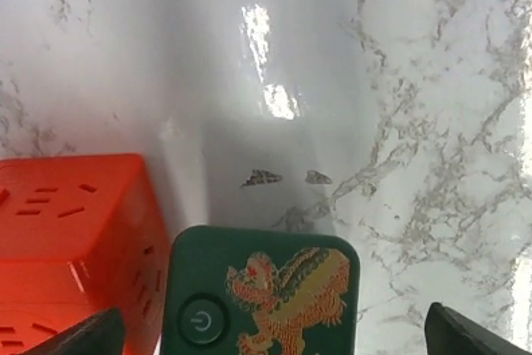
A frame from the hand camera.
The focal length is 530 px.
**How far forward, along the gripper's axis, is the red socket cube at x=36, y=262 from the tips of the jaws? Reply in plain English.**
The red socket cube at x=36, y=262 is 0.8 cm ahead.

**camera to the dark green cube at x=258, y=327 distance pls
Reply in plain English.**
I'd estimate 15.0 cm.

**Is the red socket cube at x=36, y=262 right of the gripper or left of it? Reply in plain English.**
Hmm, left.

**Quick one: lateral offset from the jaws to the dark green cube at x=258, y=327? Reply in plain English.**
Looks like 0.4 cm to the left.

